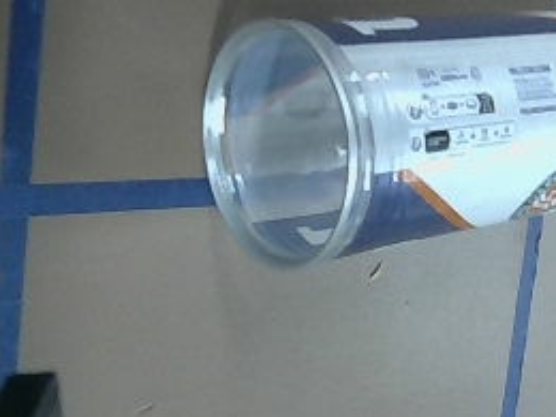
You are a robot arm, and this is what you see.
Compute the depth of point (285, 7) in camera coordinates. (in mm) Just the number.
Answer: 333
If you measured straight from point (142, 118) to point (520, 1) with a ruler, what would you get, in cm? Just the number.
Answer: 17.8
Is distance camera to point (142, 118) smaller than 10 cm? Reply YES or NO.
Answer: NO
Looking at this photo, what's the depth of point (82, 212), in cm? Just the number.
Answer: 30.4
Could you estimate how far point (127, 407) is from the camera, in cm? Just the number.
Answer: 32.9
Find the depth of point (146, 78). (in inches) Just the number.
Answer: 12.1
